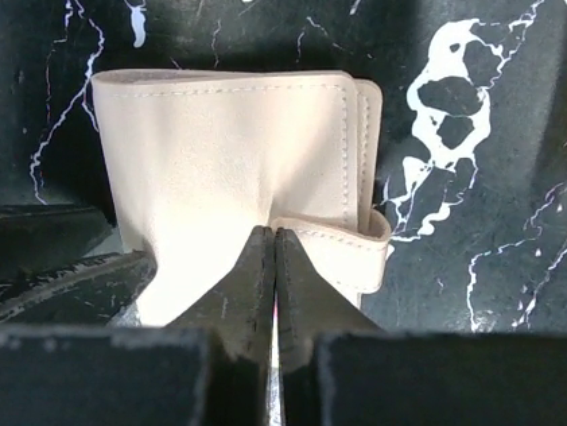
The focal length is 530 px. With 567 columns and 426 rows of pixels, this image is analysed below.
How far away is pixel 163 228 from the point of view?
0.529ft

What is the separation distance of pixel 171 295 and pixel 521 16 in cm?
13.3

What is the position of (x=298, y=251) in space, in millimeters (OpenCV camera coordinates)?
(3, 9, 125)

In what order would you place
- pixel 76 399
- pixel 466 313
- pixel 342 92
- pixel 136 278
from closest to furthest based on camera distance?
pixel 76 399
pixel 342 92
pixel 136 278
pixel 466 313

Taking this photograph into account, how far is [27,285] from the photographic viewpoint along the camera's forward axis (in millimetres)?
129

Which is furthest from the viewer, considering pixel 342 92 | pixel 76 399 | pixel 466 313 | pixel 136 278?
pixel 466 313

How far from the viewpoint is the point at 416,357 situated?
0.03m

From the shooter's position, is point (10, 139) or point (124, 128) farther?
point (10, 139)

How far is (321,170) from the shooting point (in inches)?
5.70

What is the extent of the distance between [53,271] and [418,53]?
0.11 meters

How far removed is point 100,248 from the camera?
7.40 inches

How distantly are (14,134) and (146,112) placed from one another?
0.180ft

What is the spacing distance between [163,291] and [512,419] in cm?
15.3

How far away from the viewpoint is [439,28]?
13.5 centimetres

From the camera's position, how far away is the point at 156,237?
0.16 meters

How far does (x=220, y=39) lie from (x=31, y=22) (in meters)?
0.06

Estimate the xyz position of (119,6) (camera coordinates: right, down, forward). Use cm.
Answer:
(-4.5, -5.7, 14.1)

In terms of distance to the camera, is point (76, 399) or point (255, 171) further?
point (255, 171)

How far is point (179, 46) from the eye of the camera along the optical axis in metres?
0.15

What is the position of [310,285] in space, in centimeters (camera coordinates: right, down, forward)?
(0.5, 1.4, 10.2)

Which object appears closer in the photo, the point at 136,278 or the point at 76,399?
the point at 76,399

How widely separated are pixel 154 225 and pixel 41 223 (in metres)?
0.03

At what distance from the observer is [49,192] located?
7.02 inches
